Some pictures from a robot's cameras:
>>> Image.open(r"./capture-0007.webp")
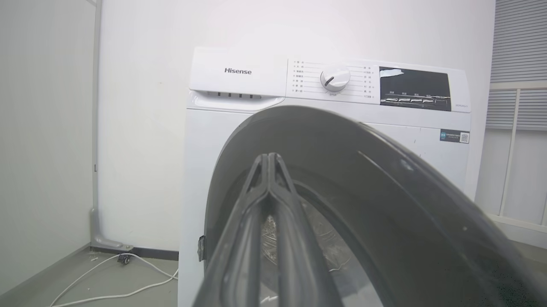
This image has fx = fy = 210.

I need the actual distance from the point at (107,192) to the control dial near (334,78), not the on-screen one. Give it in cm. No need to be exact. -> Around 121 centimeters
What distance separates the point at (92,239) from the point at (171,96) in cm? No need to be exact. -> Around 84 centimeters
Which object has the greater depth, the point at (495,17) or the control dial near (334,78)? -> The point at (495,17)
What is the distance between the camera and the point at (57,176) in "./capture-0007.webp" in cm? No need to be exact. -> Around 84 centimeters
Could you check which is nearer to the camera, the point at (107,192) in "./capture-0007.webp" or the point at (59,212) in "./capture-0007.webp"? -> The point at (59,212) in "./capture-0007.webp"
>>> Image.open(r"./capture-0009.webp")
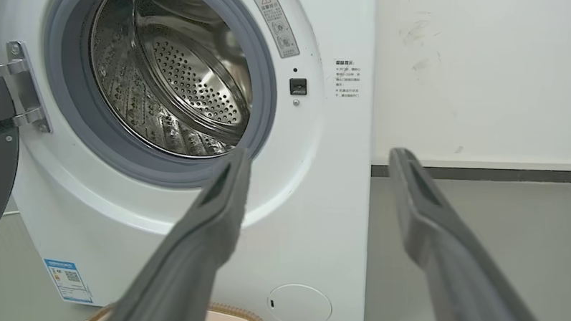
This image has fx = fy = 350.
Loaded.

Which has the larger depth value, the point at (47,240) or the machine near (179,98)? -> The machine near (179,98)
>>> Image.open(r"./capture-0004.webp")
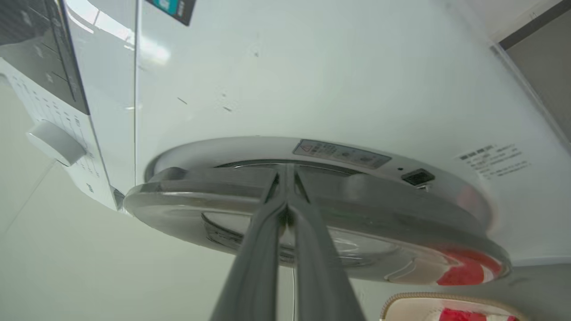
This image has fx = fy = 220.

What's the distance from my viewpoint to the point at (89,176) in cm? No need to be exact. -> Around 32 centimeters
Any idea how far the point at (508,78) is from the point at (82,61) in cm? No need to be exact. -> Around 26 centimeters
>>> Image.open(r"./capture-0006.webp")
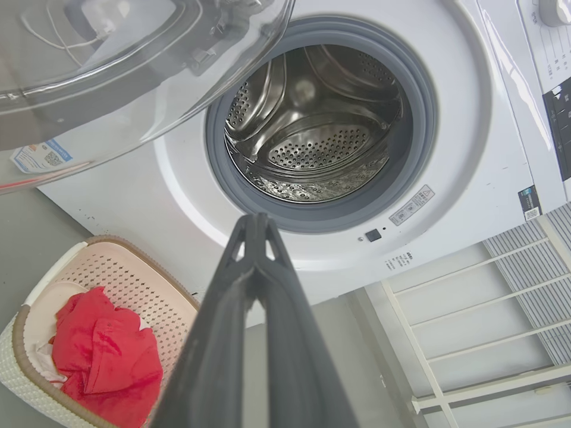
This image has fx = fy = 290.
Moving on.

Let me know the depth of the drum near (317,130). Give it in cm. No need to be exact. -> Around 82 centimeters
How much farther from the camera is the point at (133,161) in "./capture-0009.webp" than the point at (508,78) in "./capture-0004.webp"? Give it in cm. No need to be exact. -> 48 centimeters
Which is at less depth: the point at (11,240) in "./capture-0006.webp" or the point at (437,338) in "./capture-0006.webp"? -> The point at (11,240) in "./capture-0006.webp"
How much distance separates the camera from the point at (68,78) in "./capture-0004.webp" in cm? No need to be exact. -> Around 16 centimeters
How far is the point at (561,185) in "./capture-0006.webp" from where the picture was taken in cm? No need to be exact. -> Around 47 centimeters
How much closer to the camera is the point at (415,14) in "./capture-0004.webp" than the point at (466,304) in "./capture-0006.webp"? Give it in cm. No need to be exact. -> 164 centimeters
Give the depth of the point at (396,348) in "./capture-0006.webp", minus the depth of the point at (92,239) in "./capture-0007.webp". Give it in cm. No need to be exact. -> 85 centimeters
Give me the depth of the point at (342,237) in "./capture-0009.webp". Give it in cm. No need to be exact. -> Around 54 centimeters
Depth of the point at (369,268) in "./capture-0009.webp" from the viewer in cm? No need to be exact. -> Around 82 centimeters
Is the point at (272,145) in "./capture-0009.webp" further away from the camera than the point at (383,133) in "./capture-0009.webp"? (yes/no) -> No
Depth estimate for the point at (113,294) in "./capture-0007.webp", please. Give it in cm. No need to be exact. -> Around 82 centimeters
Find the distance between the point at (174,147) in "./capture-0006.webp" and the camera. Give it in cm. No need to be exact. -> Around 45 centimeters
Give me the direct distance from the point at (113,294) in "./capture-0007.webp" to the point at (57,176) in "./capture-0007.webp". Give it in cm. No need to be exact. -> Around 54 centimeters
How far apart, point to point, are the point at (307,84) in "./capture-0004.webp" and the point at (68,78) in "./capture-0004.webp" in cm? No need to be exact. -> Around 18 centimeters
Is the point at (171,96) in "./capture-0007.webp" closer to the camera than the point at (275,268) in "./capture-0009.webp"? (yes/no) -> No
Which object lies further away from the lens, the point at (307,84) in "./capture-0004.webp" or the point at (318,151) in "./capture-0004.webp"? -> The point at (318,151) in "./capture-0004.webp"
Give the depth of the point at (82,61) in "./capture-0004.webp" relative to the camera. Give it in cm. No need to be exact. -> Around 14 centimeters
